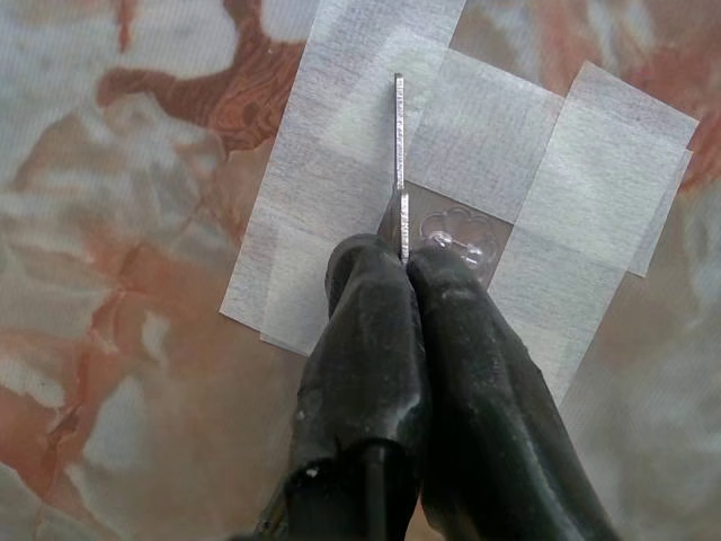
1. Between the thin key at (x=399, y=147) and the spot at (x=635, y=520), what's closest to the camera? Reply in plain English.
Looks like the thin key at (x=399, y=147).
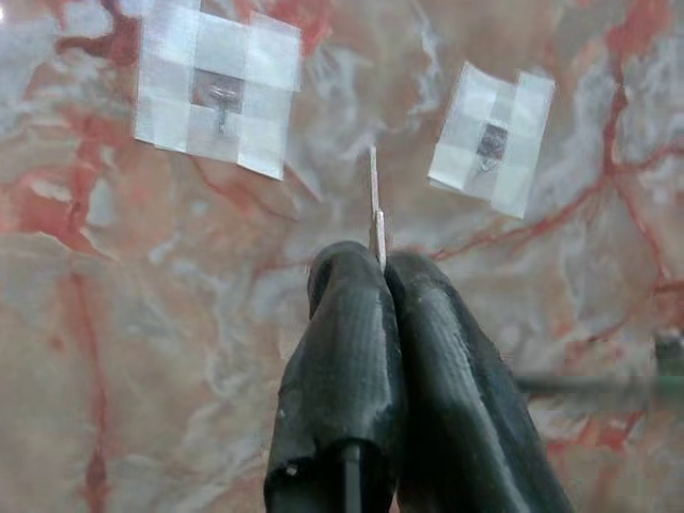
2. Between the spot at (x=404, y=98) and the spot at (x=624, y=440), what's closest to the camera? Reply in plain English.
Looks like the spot at (x=404, y=98).
